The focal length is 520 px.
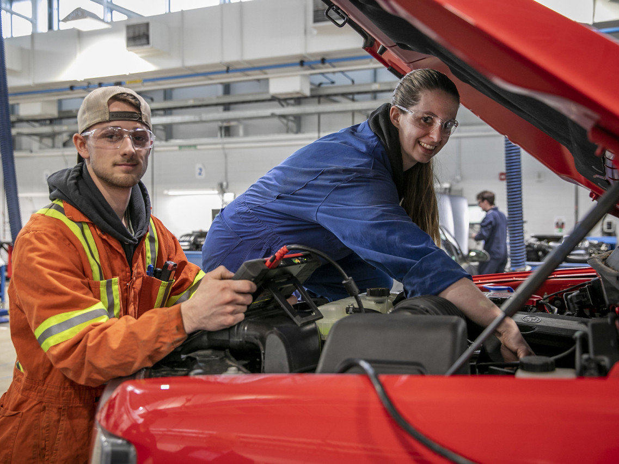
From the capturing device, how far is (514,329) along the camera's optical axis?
1103mm

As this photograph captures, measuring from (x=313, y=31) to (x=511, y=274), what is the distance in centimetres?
518

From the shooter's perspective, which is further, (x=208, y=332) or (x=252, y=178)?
(x=252, y=178)

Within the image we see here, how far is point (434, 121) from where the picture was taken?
4.85 feet

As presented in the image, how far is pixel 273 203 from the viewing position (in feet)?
5.60

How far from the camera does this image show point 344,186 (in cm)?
148

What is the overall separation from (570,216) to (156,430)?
1035 centimetres

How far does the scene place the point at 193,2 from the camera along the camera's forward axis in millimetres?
8850

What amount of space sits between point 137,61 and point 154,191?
5.39 m

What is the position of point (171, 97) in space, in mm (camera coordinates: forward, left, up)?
(12231, 3292, 3213)

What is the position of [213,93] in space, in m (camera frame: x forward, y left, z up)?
(11.77, 2.20, 3.16)

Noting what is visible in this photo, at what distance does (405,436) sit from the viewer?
0.69 metres

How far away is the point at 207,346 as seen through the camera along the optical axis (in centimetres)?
123

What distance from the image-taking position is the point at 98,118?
1442mm

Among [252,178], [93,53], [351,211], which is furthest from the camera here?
[252,178]

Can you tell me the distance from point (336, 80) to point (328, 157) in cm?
1018

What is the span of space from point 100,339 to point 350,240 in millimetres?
665

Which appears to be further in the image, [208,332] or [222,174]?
[222,174]

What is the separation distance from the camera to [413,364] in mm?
802

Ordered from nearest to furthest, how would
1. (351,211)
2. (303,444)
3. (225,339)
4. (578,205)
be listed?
(303,444) → (225,339) → (351,211) → (578,205)

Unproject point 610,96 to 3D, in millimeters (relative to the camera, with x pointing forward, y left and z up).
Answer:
(683, -390, 177)

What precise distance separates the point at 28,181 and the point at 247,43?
920cm

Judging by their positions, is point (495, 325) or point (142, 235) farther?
point (142, 235)
